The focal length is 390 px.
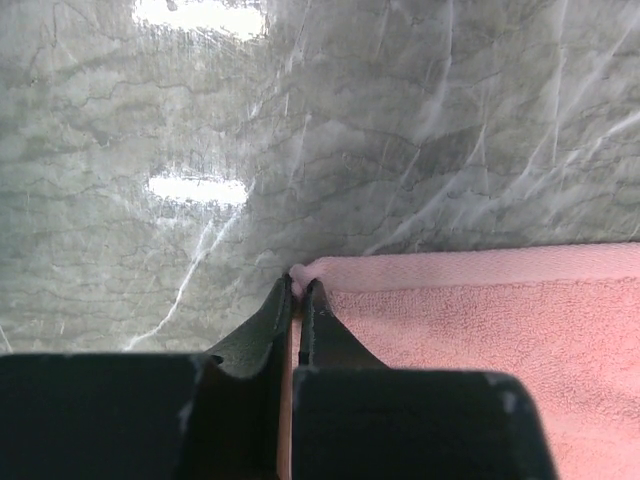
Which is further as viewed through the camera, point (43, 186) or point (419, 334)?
point (419, 334)

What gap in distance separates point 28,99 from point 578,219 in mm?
188

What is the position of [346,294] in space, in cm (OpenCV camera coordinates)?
(1.1, 2.0, 15.3)

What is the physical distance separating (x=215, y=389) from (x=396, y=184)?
0.346ft

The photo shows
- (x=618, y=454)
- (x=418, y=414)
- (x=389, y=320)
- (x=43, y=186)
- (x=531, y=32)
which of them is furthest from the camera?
(x=618, y=454)

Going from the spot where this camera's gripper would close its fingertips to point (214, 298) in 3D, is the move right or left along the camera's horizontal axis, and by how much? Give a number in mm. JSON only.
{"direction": "left", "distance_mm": 35}

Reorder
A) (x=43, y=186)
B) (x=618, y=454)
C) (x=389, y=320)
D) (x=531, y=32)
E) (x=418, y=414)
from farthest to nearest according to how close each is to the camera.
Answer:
(x=618, y=454) > (x=389, y=320) > (x=43, y=186) > (x=531, y=32) > (x=418, y=414)

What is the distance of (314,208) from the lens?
0.137 metres

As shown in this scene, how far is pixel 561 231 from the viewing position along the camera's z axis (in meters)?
0.143

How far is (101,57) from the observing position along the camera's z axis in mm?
114

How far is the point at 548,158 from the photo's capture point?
0.426ft

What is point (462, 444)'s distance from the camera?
2.9 centimetres

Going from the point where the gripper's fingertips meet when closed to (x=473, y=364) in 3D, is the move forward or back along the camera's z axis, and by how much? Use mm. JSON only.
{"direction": "forward", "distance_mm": 19}

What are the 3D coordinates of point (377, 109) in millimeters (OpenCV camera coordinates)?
(18, -42, 122)

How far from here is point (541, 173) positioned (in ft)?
0.434

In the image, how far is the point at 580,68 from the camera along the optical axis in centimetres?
11.7

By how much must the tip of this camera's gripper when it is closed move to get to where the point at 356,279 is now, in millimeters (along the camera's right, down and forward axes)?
(20, -4, 1)

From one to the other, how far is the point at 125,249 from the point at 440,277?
4.68 inches

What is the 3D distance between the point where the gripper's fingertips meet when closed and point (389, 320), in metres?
0.038

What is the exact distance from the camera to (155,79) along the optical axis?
0.117m

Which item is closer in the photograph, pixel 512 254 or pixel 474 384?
pixel 474 384

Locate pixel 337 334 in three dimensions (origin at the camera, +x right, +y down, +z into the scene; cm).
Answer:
(0.4, 2.2, 9.2)

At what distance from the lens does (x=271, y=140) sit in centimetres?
12.6

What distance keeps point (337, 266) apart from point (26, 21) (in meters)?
0.121

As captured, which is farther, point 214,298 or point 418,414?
point 214,298

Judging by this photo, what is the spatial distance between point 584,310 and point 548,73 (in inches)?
3.79
